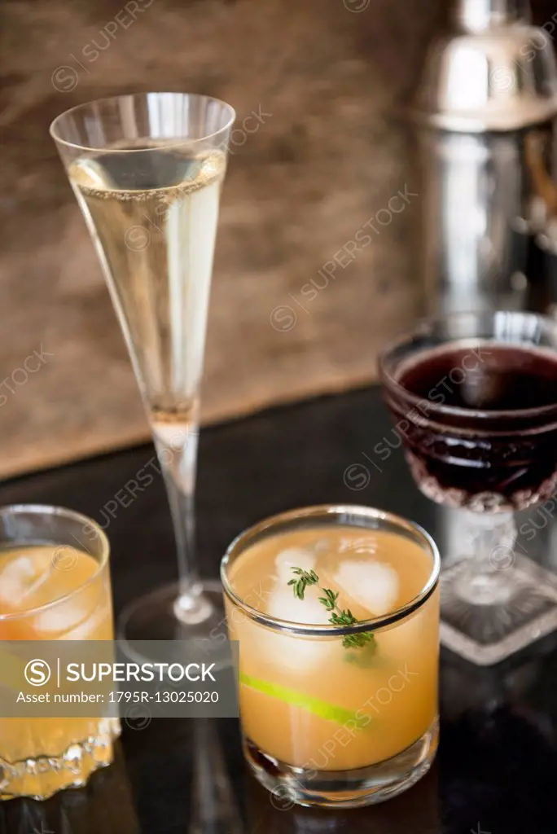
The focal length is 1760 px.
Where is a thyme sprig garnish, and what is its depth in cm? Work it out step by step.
Location: (331, 607)
Edge pixels: (291, 568), (367, 645)
Apparent size = √((367 - 291)² + (645 - 568)²) = 108 px
Real size ≈ 3.8 cm
Distance = focal length × real size / apparent size = 1760 × 3.8 / 108 = 61.9 cm
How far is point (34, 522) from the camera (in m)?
0.694
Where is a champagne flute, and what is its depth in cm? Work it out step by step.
Location: (159, 292)
Edge pixels: (142, 93), (183, 634)
Apparent size = √((183 - 142)² + (634 - 93)²) = 543 px
Real size ≈ 21.8 cm
Distance = focal length × real size / apparent size = 1760 × 21.8 / 543 = 70.7 cm
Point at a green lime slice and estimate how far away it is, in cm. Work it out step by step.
Location: (305, 702)
Edge pixels: (240, 678), (367, 724)
Apparent size = √((367 - 240)² + (724 - 678)²) = 135 px
Real size ≈ 4.8 cm
Distance = focal length × real size / apparent size = 1760 × 4.8 / 135 = 62.6 cm
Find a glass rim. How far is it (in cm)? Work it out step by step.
Location: (320, 514)
Edge pixels: (220, 572), (440, 567)
Apparent size = √((440 - 220)² + (572 - 567)²) = 220 px
Real size ≈ 8.1 cm
Distance = focal length × real size / apparent size = 1760 × 8.1 / 220 = 64.8 cm
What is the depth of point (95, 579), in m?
0.648
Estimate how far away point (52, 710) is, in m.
0.647
